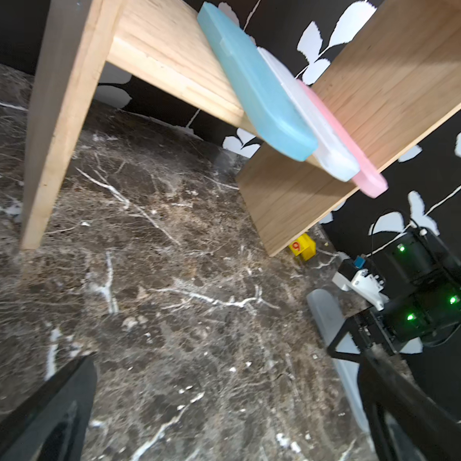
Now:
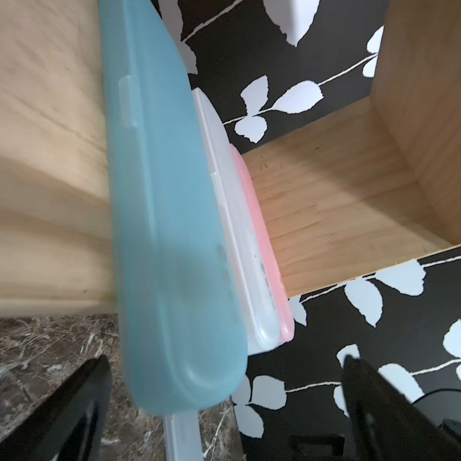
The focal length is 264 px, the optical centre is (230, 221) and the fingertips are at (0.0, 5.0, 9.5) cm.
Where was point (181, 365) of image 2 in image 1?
[276, 116]
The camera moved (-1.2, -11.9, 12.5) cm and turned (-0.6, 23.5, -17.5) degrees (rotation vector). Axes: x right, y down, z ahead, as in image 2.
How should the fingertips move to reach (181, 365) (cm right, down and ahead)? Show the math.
Match in image 1: (276, 116)
Lens distortion: small, but non-square pixels can throw off triangulation
Depth by eye ~ 7.9 cm
Right of the camera ~ -1.5 cm
Down from the camera ~ 4.1 cm
Offset = (right, down, depth) - fingertips = (-1.5, 4.1, 7.9) - (0.0, 5.0, 9.5) = (-1.5, -0.9, -1.6) cm
Between the fingers? maybe
